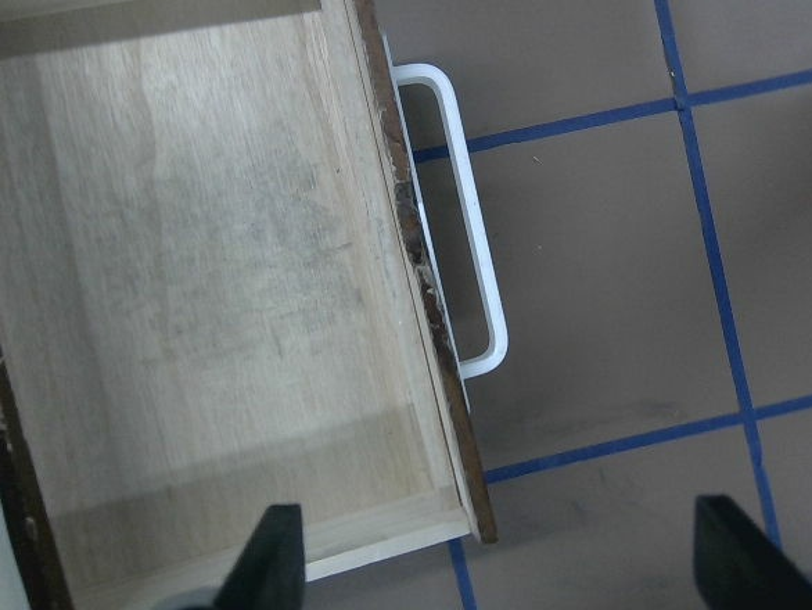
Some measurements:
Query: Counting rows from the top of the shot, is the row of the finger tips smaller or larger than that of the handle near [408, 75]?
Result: Larger.
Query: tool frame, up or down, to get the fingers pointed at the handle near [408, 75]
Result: Up.
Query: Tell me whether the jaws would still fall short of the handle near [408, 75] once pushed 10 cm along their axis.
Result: Yes.
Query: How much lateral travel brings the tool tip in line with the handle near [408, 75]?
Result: Left: 3.3 cm.
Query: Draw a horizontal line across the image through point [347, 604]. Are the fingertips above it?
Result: Yes.
